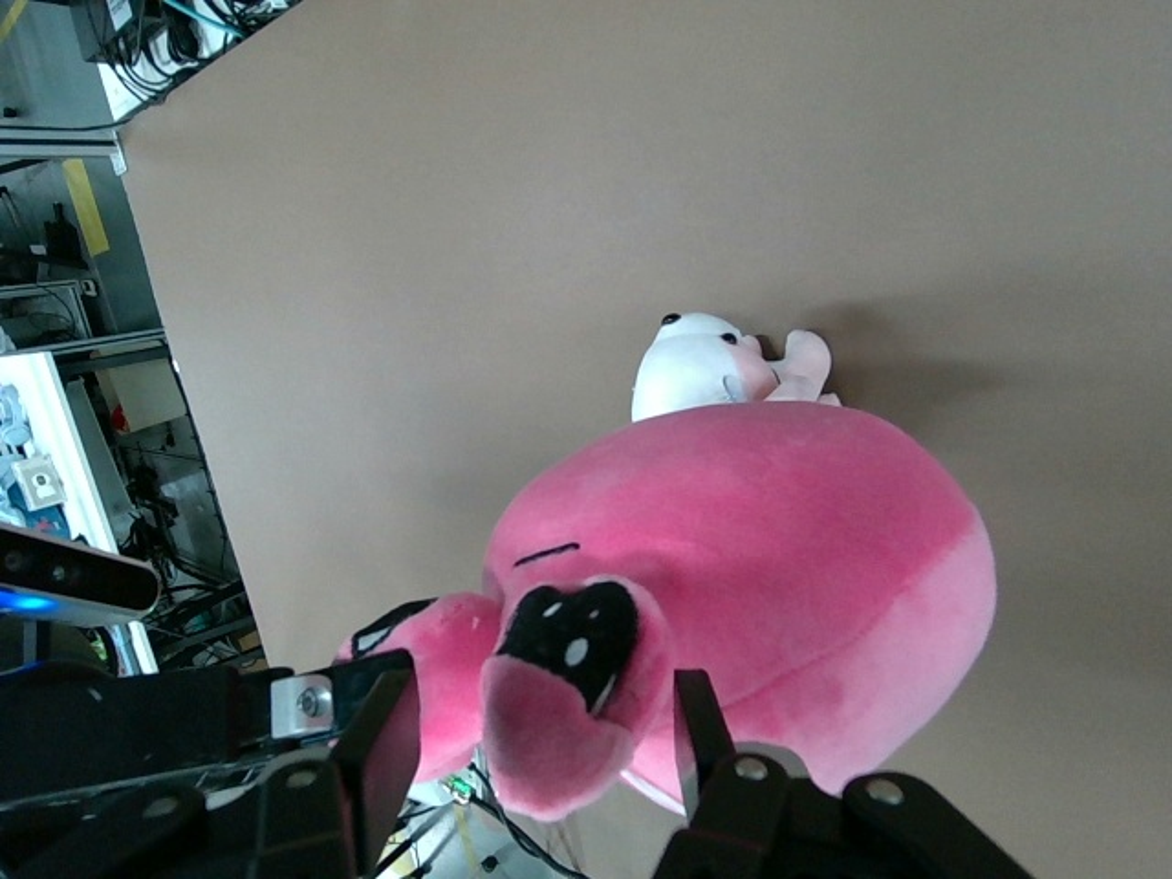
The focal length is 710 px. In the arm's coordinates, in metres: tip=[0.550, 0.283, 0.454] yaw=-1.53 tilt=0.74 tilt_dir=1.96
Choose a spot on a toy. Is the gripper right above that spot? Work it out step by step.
Toy: pixel (768, 550)
Spot straight below the gripper: (543, 700)
Error right in the picture ≈ 0.016 m
Error up in the picture ≈ 0.010 m
Picture right, in the arm's axes = (cos(yaw), sin(yaw)) = (cos(-1.53), sin(-1.53)) = (0.041, -0.999)
Picture up, in the arm's axes = (-sin(yaw), cos(yaw)) = (0.999, 0.041)
Move = error right × picture right + error up × picture up = 0.016 × (0.041, -0.999) + 0.010 × (0.999, 0.041) = (0.011, -0.016) m
Goal = tip + move = (0.550, 0.283) + (0.011, -0.016) = (0.561, 0.267) m
Distance to move = √(0.011² + (-0.016)²) = 0.019 m
Lined up (within 0.02 m)? 0.019 < 0.02, so yes
